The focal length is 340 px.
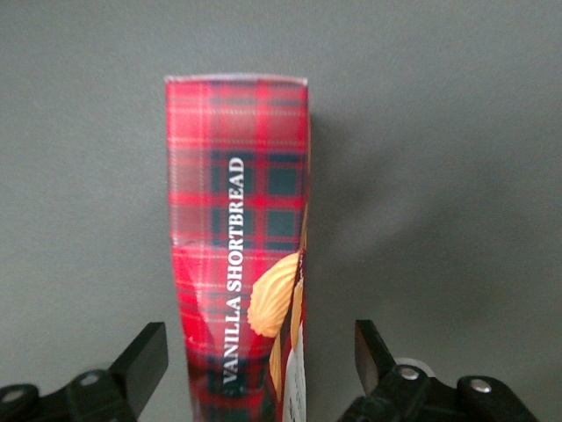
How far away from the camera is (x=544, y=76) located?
0.182 meters

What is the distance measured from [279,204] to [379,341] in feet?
0.226

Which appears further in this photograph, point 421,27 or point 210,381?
point 421,27

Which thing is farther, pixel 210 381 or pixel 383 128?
pixel 383 128

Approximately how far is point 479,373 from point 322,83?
0.670 feet

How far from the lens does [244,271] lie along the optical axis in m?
0.096

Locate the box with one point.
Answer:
(238, 238)

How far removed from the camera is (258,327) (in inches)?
3.91

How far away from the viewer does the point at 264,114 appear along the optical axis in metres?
0.090

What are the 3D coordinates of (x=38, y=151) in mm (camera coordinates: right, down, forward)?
(-144, -38, 199)

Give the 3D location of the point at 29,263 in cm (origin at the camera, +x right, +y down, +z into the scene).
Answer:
(-15.9, 3.0, 21.2)

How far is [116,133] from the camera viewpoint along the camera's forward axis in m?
0.195

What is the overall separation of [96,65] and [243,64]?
0.271 ft

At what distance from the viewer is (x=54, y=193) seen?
8.00 inches

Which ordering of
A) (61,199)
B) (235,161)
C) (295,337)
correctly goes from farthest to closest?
1. (61,199)
2. (295,337)
3. (235,161)

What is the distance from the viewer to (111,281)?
0.213 meters

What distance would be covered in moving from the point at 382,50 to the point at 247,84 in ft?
0.411

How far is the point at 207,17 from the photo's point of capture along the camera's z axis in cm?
18.2
